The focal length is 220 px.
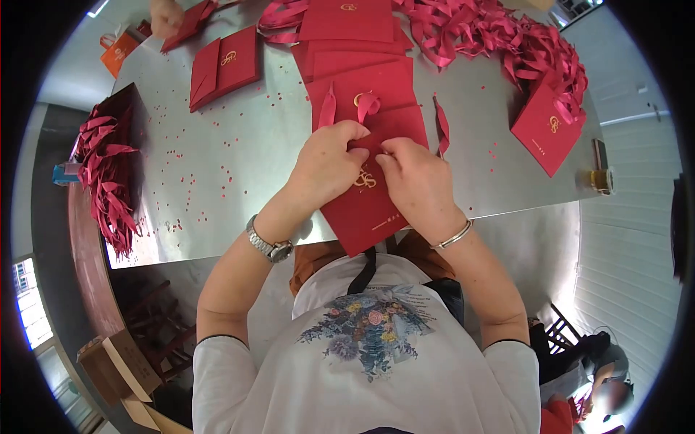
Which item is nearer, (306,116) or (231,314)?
(231,314)

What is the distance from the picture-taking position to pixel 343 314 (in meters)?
0.289

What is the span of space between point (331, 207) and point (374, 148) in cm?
9.6

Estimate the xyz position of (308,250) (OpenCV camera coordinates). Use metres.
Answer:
(-0.093, 0.049, 0.477)

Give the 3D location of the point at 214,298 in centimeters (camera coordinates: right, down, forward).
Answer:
(-16.6, 8.5, 22.3)

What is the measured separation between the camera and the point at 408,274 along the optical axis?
1.296 feet

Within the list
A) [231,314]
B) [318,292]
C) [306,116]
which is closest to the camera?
[231,314]

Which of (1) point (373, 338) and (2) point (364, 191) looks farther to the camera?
(2) point (364, 191)

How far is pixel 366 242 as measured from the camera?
1.025 feet

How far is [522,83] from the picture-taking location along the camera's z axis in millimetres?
294

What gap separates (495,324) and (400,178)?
239 mm

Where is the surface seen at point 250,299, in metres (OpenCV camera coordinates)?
(-0.130, 0.092, 0.255)

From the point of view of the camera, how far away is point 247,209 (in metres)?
0.316

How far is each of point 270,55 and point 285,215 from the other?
31.4cm

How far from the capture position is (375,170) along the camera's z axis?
28.2 cm

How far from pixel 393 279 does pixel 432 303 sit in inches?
3.30

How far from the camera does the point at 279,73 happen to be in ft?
0.946

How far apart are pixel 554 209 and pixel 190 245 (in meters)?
1.981

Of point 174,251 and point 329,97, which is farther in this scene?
point 174,251

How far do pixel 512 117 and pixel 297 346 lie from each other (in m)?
0.547

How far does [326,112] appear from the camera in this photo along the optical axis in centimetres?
26.3

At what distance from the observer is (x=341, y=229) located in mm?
306

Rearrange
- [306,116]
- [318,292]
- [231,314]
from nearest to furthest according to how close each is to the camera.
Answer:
[231,314], [306,116], [318,292]
